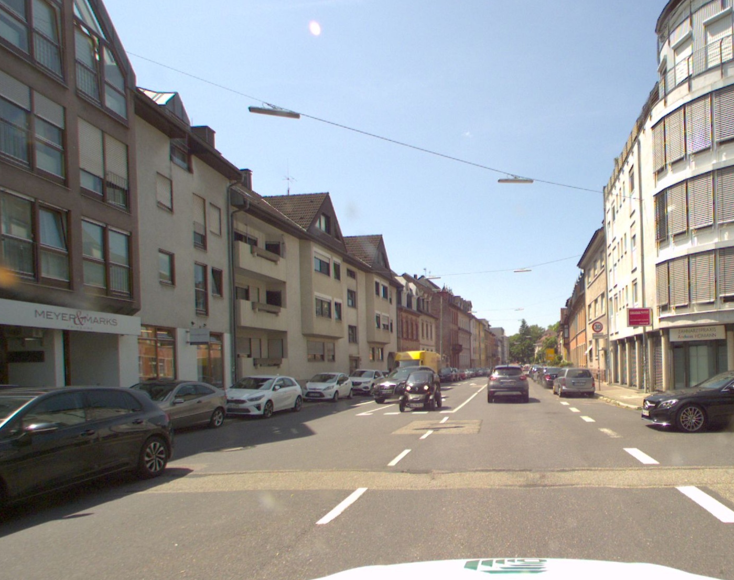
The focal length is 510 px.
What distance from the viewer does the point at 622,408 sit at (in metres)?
15.7

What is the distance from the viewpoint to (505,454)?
27.2 ft

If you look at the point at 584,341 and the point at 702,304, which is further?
the point at 584,341

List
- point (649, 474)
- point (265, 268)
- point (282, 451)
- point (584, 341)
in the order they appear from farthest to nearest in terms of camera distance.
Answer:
point (584, 341) > point (265, 268) > point (282, 451) > point (649, 474)

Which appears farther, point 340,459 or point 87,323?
point 87,323

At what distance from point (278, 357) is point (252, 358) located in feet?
13.6

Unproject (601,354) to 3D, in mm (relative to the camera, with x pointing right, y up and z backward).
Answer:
(16703, -4285, -33611)

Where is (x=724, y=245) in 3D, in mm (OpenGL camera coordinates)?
(12238, 1724, -15540)

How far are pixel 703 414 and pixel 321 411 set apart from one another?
14.0 meters

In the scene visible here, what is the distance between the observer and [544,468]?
6.94m

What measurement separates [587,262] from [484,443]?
3476 centimetres

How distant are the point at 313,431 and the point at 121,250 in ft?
31.4

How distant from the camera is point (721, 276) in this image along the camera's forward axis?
15497 millimetres

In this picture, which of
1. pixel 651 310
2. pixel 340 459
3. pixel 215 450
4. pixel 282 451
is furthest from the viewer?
pixel 651 310

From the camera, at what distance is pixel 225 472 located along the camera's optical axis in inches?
327

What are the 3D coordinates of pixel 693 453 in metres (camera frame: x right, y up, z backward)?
(5.37, -2.63, -7.20)

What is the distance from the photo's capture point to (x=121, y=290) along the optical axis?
736 inches

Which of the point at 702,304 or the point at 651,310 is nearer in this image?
the point at 702,304

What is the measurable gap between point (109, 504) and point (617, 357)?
97.7ft

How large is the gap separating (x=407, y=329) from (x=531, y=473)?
4977 centimetres

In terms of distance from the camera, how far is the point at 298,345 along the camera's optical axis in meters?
32.3

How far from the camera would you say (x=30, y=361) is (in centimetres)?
1693

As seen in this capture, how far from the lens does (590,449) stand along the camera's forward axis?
8.21 m
